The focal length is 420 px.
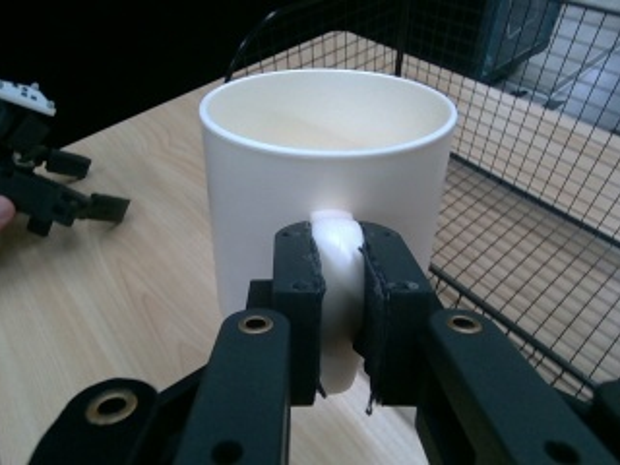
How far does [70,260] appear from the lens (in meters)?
0.37

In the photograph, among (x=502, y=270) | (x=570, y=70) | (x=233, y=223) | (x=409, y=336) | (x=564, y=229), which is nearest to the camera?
(x=409, y=336)

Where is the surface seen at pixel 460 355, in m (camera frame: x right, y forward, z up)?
(0.022, 0.062, -0.018)

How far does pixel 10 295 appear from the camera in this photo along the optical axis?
346 millimetres

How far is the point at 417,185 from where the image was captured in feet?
0.34

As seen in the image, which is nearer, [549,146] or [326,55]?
[549,146]

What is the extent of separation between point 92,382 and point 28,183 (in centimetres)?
16.1

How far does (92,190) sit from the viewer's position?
1.420 feet

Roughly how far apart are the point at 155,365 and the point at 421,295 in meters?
0.27

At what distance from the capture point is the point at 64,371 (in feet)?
0.98

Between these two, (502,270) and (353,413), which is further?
(502,270)

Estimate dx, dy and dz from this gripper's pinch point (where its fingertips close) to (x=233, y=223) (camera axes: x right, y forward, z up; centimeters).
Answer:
(-2.8, 0.6, 0.9)

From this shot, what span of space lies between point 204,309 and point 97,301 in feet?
0.30

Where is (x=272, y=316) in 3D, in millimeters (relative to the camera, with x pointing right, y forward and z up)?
(-6, 70, -14)

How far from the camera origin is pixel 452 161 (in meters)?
0.43

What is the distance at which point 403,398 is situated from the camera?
0.258ft

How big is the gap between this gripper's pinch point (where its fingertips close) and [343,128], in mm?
83

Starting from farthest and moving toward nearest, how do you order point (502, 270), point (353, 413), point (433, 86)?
point (433, 86) > point (502, 270) > point (353, 413)

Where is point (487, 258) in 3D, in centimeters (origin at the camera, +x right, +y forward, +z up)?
(14.2, 34.1, -2.1)

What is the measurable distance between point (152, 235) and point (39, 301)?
0.10 metres

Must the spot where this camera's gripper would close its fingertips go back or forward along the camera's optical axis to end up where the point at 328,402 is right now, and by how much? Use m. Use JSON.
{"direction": "forward", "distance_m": 0.162}

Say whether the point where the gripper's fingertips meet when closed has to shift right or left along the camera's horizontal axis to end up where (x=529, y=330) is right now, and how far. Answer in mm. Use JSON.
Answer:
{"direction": "right", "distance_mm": 148}

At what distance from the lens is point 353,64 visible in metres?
0.59

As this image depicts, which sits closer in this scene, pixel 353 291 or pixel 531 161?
pixel 353 291

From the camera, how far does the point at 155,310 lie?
0.33m

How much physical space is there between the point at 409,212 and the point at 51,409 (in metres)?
0.29

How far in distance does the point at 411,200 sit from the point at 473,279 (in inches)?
9.73
